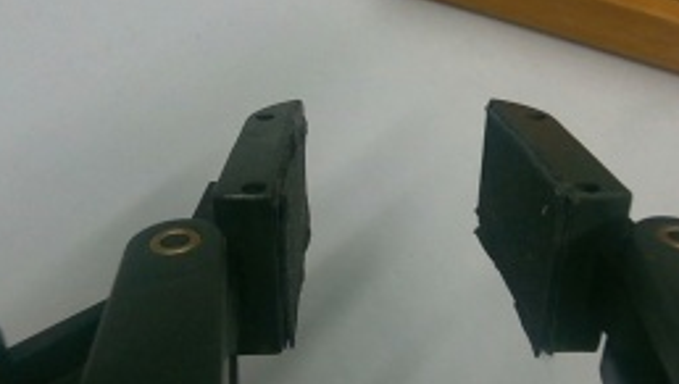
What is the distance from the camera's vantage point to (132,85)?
0.149 meters

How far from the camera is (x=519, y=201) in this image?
0.091m

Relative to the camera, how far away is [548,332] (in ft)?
0.280

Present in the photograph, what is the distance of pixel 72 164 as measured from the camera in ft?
0.456

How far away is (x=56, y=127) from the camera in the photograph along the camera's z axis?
0.142 m

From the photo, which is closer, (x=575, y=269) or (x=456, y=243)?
(x=575, y=269)

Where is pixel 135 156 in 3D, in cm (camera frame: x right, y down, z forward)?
(-5.0, -0.9, 14.2)

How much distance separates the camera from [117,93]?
0.485 feet

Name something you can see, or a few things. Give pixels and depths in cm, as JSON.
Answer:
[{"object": "board", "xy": [646, 9], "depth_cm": 16.6}]

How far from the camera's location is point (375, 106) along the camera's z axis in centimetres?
15.9

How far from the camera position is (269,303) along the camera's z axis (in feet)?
0.277

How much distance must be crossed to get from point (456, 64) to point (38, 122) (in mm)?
114

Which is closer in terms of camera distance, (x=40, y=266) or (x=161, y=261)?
(x=161, y=261)

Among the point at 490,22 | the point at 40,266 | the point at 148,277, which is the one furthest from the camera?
the point at 490,22

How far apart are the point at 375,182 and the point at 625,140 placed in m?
0.080

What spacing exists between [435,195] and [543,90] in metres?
0.052

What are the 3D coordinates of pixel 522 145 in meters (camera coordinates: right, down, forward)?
(0.030, -0.007, 0.091)
